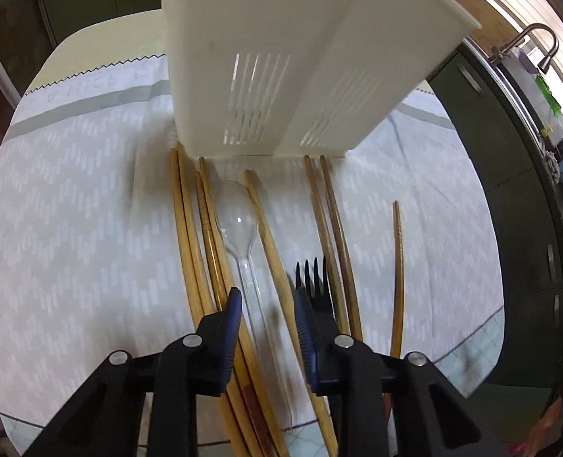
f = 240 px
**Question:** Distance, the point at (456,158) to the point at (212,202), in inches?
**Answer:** 12.6

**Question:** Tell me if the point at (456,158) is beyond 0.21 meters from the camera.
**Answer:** Yes

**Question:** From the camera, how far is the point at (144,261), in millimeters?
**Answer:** 136

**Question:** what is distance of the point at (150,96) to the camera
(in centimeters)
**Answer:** 16.8

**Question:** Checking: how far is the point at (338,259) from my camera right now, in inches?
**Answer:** 6.8

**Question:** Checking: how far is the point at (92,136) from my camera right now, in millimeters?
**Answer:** 146

